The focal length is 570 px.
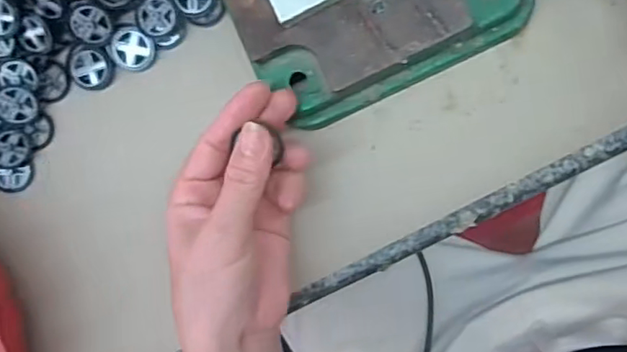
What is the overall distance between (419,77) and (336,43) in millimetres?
54

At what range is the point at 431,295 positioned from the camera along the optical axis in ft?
1.707

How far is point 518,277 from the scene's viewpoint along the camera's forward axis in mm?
480

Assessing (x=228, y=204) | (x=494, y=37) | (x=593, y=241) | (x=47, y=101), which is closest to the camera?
(x=228, y=204)

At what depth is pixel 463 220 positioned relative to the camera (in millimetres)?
327

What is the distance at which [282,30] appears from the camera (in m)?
0.308

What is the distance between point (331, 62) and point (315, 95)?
2.4cm

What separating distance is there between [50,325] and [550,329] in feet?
1.156

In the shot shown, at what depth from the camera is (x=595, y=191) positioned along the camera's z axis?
484mm

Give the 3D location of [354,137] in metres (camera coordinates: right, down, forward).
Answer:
(0.026, -0.024, 0.339)

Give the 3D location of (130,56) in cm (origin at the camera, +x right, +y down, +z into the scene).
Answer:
(-11.4, -7.7, 36.7)

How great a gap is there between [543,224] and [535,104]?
0.838ft

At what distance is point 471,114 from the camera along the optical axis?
0.321 meters

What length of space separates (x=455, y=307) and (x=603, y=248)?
0.442 feet

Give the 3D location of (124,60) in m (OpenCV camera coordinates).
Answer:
(-0.119, -0.075, 0.372)

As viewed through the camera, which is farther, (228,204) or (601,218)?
(601,218)

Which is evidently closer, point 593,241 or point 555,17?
point 555,17

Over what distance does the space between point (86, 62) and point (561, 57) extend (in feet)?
0.964

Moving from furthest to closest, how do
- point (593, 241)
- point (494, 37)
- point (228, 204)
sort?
point (593, 241)
point (494, 37)
point (228, 204)

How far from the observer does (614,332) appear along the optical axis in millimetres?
397

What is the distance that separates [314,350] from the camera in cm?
54.3

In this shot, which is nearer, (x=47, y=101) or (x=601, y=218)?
(x=47, y=101)

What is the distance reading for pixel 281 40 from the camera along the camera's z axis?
30.8 centimetres
